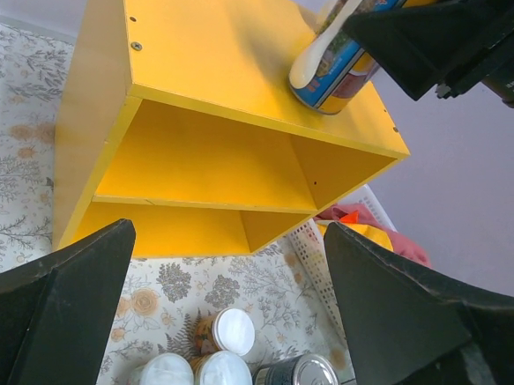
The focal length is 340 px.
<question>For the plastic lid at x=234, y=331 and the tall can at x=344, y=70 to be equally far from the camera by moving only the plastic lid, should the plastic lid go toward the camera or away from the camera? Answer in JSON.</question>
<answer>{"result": "toward the camera"}</answer>
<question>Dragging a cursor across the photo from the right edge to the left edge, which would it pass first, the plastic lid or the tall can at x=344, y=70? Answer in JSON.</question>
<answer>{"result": "the tall can"}</answer>
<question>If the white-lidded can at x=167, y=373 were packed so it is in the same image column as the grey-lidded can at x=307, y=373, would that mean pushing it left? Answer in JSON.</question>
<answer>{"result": "no"}</answer>
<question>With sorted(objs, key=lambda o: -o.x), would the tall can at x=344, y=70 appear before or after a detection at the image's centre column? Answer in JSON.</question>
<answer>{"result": "before"}</answer>
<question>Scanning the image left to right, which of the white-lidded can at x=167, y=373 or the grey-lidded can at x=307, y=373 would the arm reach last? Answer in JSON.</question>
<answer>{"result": "the grey-lidded can"}</answer>
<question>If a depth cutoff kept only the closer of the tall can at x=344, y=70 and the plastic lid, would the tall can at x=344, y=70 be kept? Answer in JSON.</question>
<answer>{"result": "yes"}</answer>
